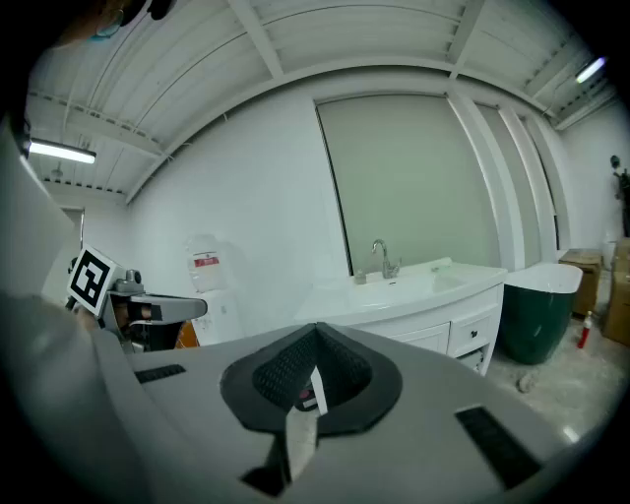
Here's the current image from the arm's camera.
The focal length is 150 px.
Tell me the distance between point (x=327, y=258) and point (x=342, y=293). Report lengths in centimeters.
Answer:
Best guess: 28.5 cm.
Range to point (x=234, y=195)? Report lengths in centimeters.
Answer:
About 119.1 cm from the camera.
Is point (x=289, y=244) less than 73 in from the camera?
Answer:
yep
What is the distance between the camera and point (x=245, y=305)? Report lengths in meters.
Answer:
1.194 m, roughly.
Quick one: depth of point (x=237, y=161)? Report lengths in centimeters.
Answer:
I'd say 118.3 cm.
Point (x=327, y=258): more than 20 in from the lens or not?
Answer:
yep
